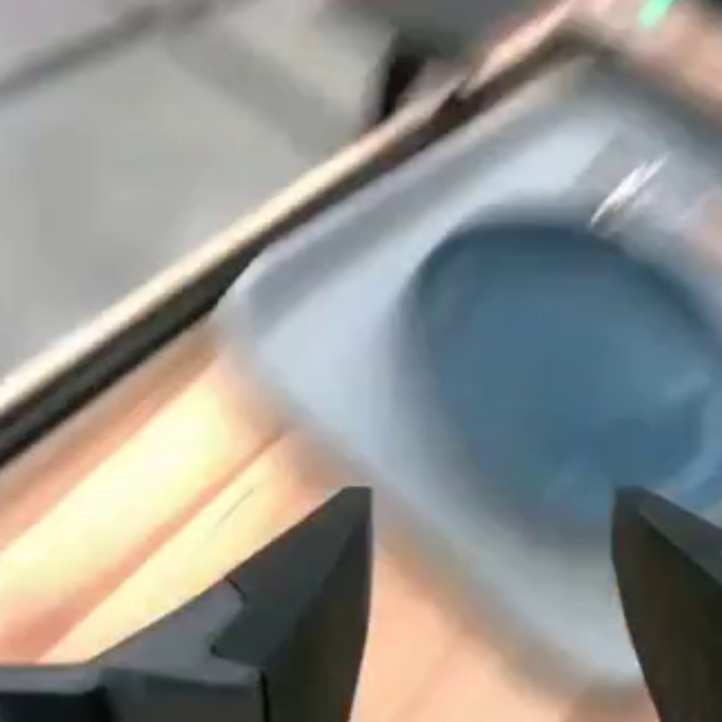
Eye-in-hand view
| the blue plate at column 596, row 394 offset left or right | Right by 99 mm. |
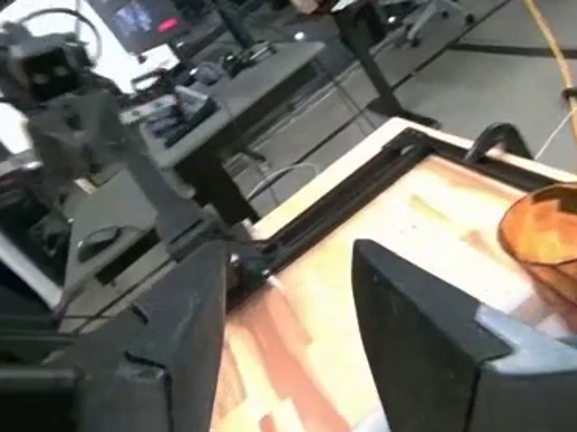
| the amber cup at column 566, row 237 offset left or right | Right by 246 mm. |
